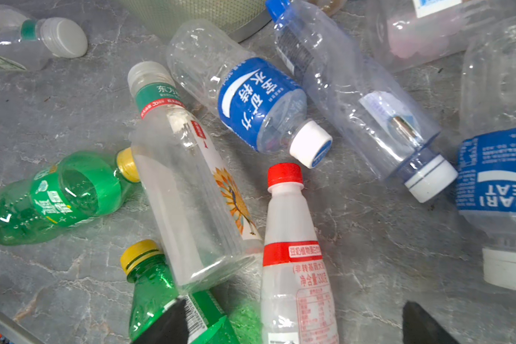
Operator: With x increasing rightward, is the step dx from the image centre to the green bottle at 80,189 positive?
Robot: No.
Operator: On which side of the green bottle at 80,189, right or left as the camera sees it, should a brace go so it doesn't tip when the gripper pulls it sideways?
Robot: Right.
